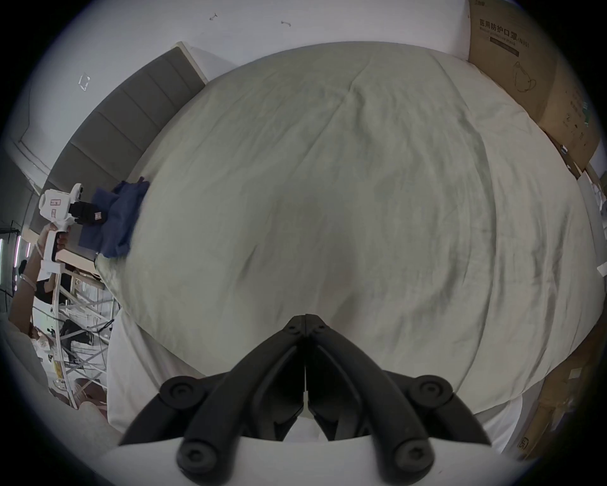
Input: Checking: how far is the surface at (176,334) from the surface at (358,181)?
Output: 27.3 cm.
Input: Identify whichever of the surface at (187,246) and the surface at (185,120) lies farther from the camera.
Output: The surface at (185,120).
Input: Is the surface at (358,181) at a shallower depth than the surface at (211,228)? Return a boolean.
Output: True
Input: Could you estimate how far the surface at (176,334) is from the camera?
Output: 16.6 cm.
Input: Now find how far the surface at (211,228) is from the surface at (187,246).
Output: 4.6 cm.
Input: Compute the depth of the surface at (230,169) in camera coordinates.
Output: 22.6 cm.
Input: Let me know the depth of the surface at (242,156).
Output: 23.0 cm.
